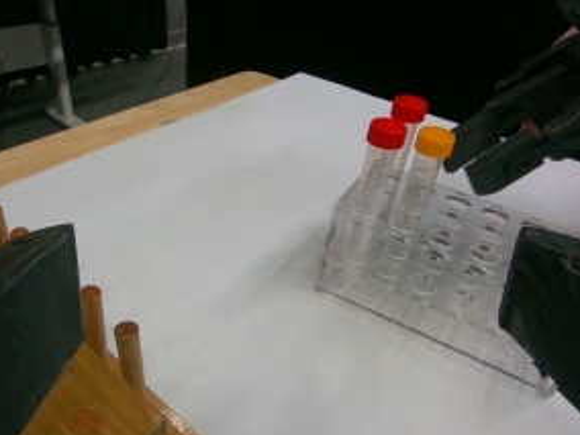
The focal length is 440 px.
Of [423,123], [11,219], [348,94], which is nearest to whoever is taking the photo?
[11,219]

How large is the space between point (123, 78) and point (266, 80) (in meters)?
1.82

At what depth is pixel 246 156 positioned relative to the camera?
0.47 meters

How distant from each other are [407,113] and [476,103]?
841 mm

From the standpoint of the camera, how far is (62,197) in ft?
1.21

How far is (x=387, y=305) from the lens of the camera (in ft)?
0.97

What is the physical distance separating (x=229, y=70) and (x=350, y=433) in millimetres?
1546

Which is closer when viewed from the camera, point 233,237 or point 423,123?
point 233,237

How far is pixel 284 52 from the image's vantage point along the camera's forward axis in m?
1.44

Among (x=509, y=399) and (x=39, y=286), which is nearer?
(x=39, y=286)

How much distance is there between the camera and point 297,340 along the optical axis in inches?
11.04

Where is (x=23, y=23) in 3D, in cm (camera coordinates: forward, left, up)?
(187.0, 117.9, 86.1)

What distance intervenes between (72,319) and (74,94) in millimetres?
2267

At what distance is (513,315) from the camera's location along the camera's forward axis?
8.9 centimetres

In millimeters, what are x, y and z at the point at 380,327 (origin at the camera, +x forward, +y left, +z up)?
(299, -60, -73)

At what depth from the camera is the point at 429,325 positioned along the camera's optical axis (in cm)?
29.0

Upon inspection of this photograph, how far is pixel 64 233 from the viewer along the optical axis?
79 millimetres

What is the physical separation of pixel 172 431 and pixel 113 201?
0.739 ft

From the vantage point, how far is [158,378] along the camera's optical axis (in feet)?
0.80

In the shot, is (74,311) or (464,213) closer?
(74,311)

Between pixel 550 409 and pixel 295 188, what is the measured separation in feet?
0.84

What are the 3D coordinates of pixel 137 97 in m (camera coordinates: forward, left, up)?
(2.090, 0.734, 0.581)

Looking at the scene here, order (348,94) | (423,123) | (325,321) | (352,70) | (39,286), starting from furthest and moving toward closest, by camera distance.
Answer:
(352,70) → (348,94) → (423,123) → (325,321) → (39,286)
